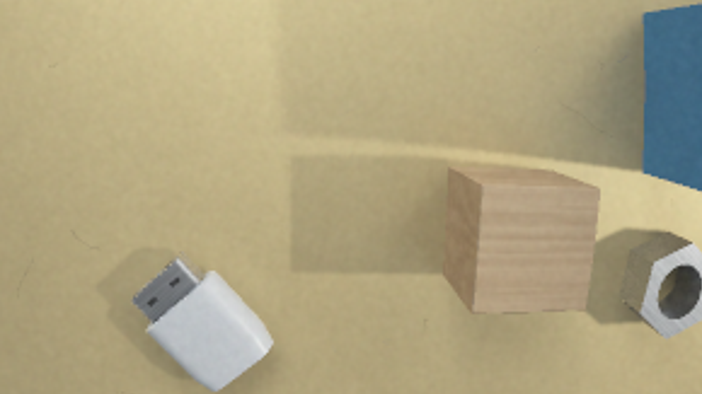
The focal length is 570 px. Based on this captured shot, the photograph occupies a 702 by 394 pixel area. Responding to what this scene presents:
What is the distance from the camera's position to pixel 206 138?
14.2 cm

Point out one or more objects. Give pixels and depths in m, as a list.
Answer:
- block (519, 240): 0.122 m
- nut (683, 291): 0.155 m
- plug (202, 322): 0.139 m

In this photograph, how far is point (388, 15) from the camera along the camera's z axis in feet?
0.459

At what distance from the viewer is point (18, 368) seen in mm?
149

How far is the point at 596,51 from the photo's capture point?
146mm
